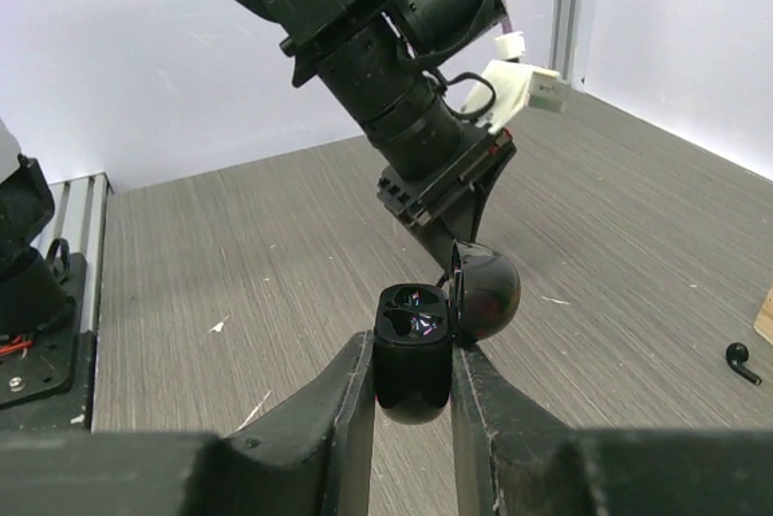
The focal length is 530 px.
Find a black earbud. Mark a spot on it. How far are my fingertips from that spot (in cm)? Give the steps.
Where the fingertips would meet: at (413, 346), depth ≈ 14.9 cm
Black earbud: at (737, 351), depth ≈ 38.3 cm
Ahead = object depth − fingertip depth = 38.3 − 14.9 = 23.4 cm
Right of the fingertips ≈ 23.4 cm
Down from the fingertips ≈ 3.2 cm
Total distance = √(ahead² + right² + down²) = √(23.4² + 23.4² + 3.2²) = 33.2 cm
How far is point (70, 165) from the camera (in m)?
0.69
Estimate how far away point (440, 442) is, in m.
0.35
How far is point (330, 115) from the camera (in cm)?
78.0
